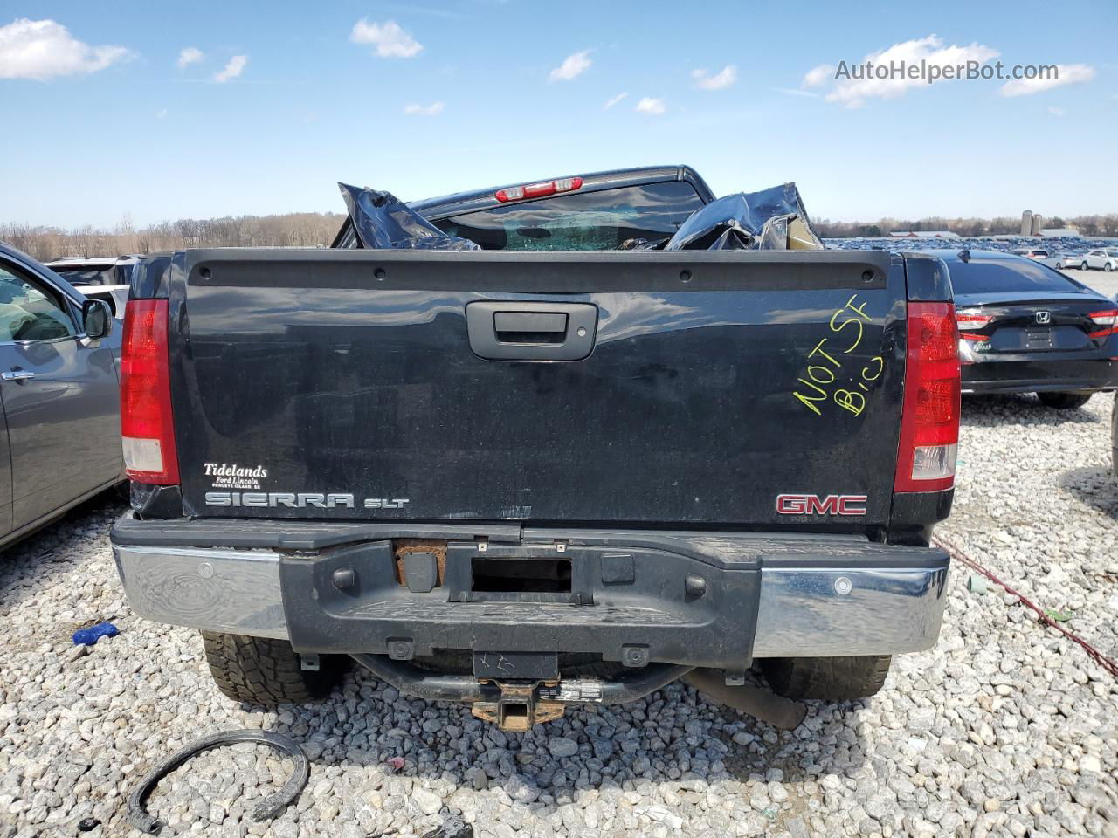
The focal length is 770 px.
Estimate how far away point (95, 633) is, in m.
3.572
